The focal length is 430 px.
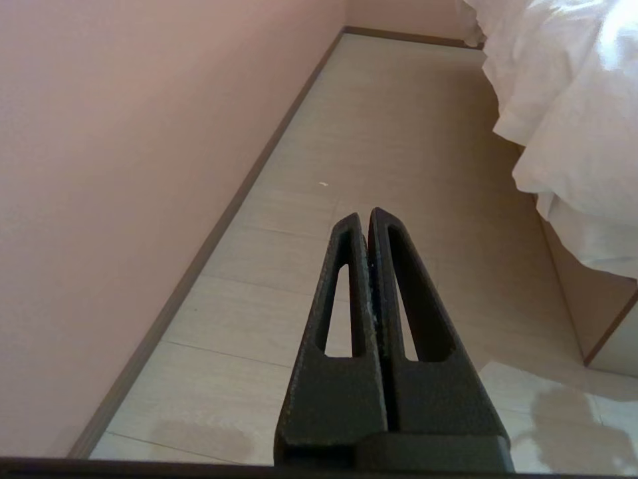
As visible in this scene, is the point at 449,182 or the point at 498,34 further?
the point at 449,182

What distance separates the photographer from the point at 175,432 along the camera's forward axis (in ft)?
2.511

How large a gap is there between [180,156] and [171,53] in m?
0.193

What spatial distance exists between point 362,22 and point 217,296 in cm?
230.9

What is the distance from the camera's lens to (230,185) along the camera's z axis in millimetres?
1184

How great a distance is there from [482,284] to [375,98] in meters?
1.137

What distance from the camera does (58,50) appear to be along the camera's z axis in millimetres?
531

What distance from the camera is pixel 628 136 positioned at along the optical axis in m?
0.493

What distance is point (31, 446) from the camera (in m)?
0.599

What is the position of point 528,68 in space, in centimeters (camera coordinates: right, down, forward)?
(36.6, -30.0, 75.5)

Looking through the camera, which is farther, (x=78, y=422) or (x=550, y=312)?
(x=550, y=312)

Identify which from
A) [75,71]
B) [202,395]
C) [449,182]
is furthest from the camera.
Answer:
[449,182]

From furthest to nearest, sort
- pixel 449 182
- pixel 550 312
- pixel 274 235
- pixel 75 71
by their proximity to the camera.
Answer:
pixel 449 182, pixel 274 235, pixel 550 312, pixel 75 71

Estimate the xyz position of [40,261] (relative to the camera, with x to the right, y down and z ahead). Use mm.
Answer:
(-356, 28, 561)

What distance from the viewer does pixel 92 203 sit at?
640 mm

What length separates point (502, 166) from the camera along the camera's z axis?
152.5 centimetres

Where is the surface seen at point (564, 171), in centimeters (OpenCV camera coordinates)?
(33.7, -9.3, 59.0)

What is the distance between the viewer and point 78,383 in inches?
26.78

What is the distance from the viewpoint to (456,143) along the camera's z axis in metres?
1.643

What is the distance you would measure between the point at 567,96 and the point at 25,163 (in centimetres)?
69.7

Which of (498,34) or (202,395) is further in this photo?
(498,34)

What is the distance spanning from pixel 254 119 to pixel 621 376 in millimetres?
1111

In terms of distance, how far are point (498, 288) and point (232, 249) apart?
0.677 metres
